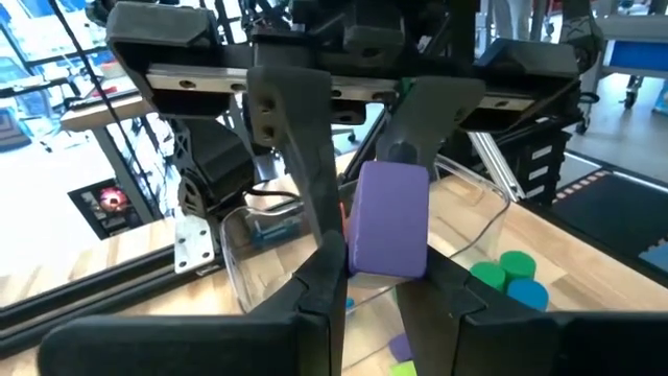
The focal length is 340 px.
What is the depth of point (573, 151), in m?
1.962
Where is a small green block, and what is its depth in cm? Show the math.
Pixel: (516, 261)
Edge pixels: (501, 267), (536, 263)
Size in the image = √((536 − 501)² + (267 − 263)²) = 35 px
True size ≈ 2.9 cm
Distance = focal length × true size / size in the image = 340 × 2.9 / 35 = 28.2 cm
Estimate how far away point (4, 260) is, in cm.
209.3
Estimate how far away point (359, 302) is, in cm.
35.7
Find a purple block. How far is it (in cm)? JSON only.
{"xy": [390, 204], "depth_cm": 7.3}
